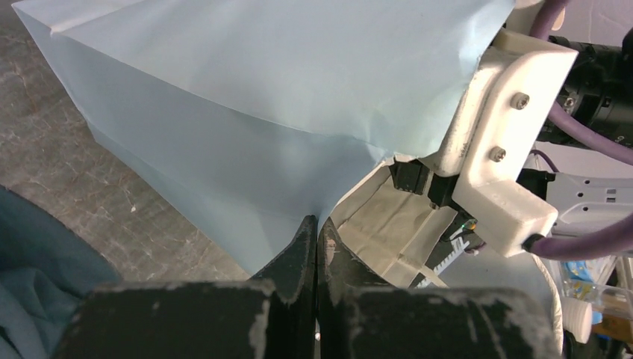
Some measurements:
is the camera less than 300 millimetres away from point (583,123)
Write 1 for yes and 0 for no.
Answer:
1
How far from the camera would you say point (445,73) is (mm)? A rough figure will do.
Answer:
100 millimetres.
camera to point (27,209) distance pls
Give it in mm. A rough figure will do.
Answer:
Close to 251 millimetres.
How far is point (57,158) from me, looking through this camera (mm)? A rough figure will do.
Answer:
Around 266 millimetres.
Need to know if point (599,298) is further from the camera than point (342,112). Write 1 for yes and 0 for no.
Answer:
1
Point (450,194) closer than 70 millimetres to the lens? Write 1 for yes and 0 for no.
Answer:
0
